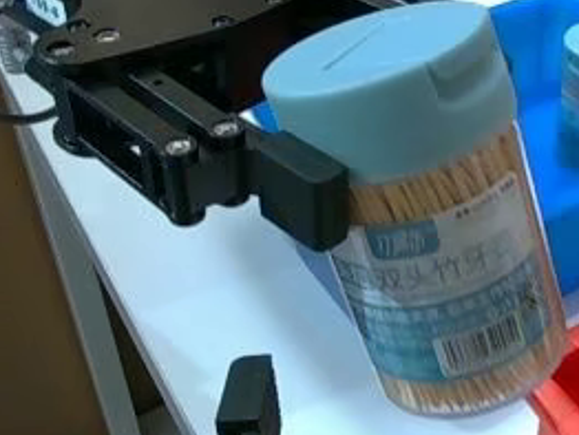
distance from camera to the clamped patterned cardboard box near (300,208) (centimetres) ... no clamped patterned cardboard box in this image
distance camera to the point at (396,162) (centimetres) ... 16
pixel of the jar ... (427,208)
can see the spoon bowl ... 0
